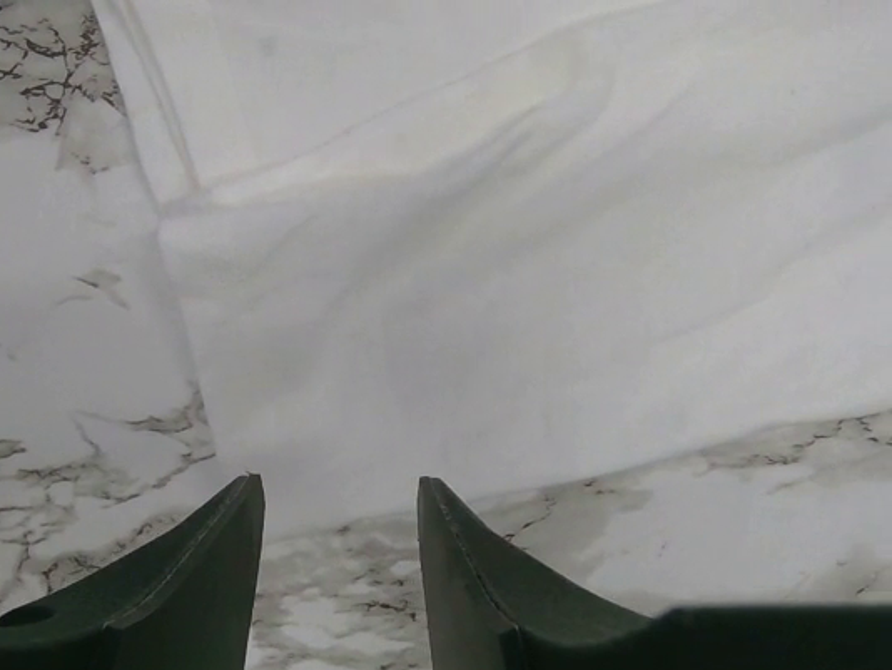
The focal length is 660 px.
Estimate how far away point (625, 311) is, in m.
0.21
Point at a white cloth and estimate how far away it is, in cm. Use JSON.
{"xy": [605, 254], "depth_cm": 20.4}
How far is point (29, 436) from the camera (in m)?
0.23
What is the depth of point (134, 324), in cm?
21.5
